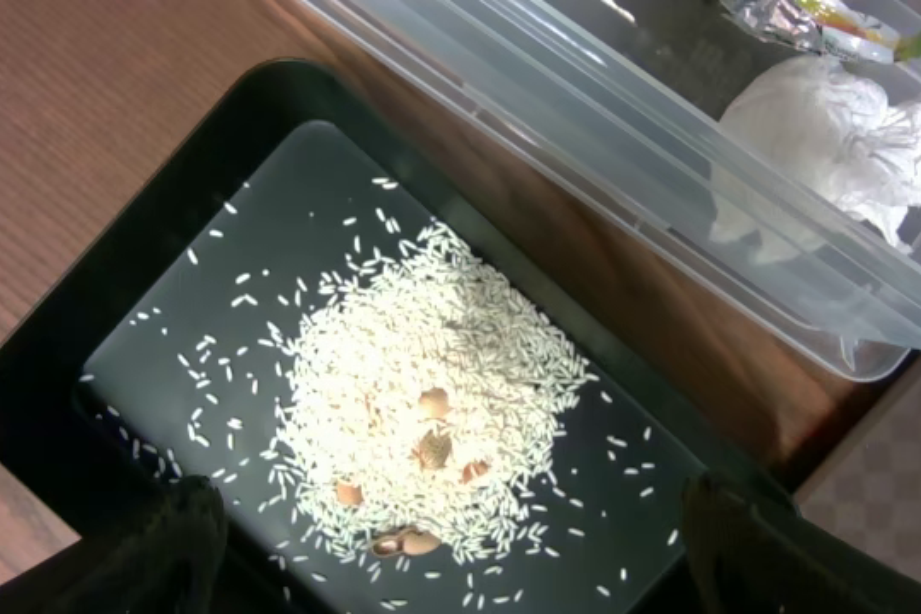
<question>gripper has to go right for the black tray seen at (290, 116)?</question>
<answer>No</answer>
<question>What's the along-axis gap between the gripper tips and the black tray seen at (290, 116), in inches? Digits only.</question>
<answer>7</answer>
